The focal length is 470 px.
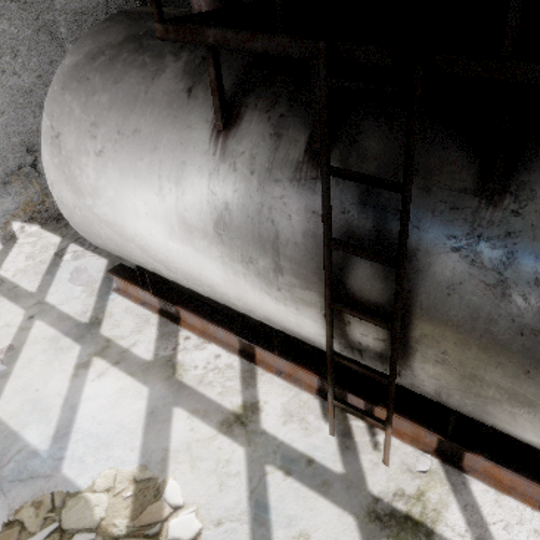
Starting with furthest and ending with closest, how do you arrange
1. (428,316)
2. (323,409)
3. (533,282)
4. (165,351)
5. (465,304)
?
(165,351) > (323,409) > (428,316) > (465,304) > (533,282)

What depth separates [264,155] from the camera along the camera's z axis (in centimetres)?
398

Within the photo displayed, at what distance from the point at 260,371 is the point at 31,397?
265 centimetres

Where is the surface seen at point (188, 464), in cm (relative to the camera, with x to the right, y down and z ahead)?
(-78, 192, 515)

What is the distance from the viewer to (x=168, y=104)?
4.64 m

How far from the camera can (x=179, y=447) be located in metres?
5.30

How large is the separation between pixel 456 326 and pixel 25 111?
26.2 feet

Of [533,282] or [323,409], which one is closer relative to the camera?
[533,282]

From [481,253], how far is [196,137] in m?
2.74

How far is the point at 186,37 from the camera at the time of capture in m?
3.38

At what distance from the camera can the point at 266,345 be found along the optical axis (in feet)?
18.8

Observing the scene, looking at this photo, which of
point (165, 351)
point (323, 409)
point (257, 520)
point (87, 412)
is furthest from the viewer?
point (165, 351)

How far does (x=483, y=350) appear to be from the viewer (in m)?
3.25

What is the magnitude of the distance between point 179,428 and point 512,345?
3720mm

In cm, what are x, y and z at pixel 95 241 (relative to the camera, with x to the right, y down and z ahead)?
(-225, -43, 656)

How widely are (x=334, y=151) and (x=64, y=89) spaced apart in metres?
3.60

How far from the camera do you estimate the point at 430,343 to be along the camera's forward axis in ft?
11.6

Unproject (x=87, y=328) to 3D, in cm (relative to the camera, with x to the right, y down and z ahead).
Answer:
(-243, 74, 693)

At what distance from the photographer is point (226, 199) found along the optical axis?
429cm

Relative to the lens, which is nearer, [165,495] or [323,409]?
[165,495]

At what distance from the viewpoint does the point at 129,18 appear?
5671 mm

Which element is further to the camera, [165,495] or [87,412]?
[87,412]

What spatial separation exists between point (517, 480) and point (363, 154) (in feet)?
11.1
